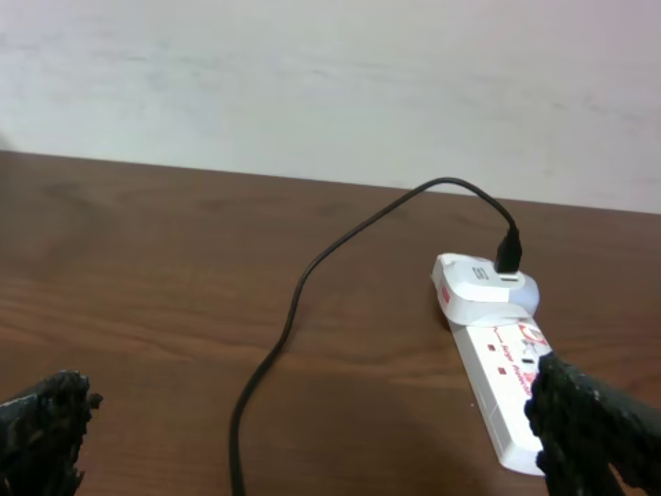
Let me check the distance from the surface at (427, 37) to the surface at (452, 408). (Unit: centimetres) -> Roughly 42.6 centimetres.
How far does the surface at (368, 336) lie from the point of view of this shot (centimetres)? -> It's about 35.9 centimetres away.
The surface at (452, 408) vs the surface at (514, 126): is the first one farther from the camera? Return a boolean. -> False
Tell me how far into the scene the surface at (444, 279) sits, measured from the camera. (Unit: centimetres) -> Approximately 38.1 centimetres.
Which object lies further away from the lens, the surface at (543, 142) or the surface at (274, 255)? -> It would be the surface at (543, 142).
